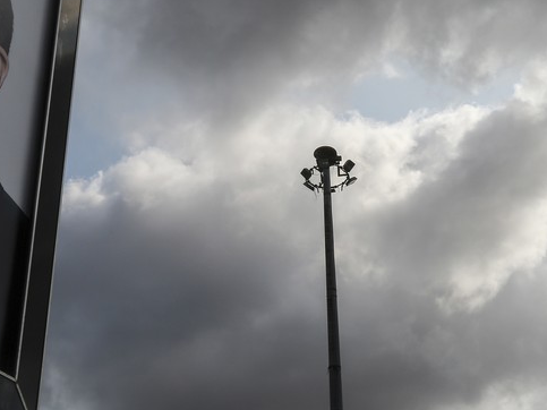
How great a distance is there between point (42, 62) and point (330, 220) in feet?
20.5

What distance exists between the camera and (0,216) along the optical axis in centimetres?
1701

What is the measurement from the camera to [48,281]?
17506 mm

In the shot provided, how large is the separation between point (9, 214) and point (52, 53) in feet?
12.4

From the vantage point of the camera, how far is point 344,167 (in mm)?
21487

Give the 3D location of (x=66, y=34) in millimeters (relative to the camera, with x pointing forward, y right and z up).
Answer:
(20087, -4040, 3320)

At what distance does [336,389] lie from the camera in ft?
58.5

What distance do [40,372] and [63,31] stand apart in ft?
22.5

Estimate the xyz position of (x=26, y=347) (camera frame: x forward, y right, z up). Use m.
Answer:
(16.62, -3.94, -2.27)

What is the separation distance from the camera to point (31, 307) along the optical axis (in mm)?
16968

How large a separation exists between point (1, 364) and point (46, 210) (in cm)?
303

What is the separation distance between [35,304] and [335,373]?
5.22 metres

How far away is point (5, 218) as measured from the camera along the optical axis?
56.1ft

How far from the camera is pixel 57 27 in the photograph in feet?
65.0

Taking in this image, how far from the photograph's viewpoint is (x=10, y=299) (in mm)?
16731

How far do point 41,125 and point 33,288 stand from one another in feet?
10.3

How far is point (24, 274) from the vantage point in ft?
56.0

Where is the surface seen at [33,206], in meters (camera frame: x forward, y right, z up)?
(17.68, -4.10, -0.03)
